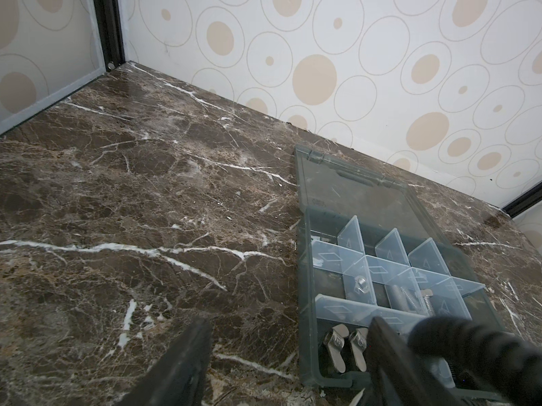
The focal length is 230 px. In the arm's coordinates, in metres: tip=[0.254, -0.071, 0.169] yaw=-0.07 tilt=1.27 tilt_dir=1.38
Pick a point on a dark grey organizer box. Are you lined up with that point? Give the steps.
Dark grey organizer box: at (343, 190)
Spot straight below the gripper: (218, 395)
Error right in the image ≈ 0.188 m
Error up in the image ≈ 0.318 m
Image right, in the arm's axes = (cos(yaw), sin(yaw)) = (cos(-0.07), sin(-0.07)) = (0.998, -0.070)
Image up, in the arm's axes = (-sin(yaw), cos(yaw)) = (0.070, 0.998)
Move = error right × image right + error up × image up = 0.188 × (0.998, -0.070) + 0.318 × (0.070, 0.998) = (0.210, 0.304) m
Goal = tip + move = (0.254, -0.071) + (0.210, 0.304) = (0.464, 0.233) m
Distance to move = √(0.210² + 0.304²) = 0.369 m
Lined up (within 0.02 m)? 0.369 ≥ 0.02, so no
